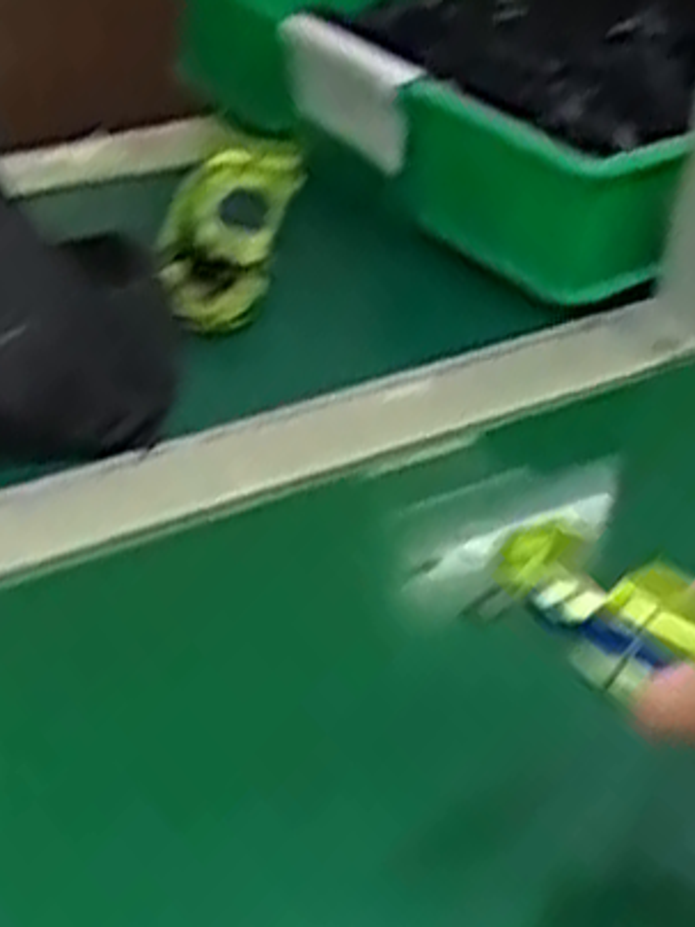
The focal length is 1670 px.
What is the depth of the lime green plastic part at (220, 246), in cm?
82.8
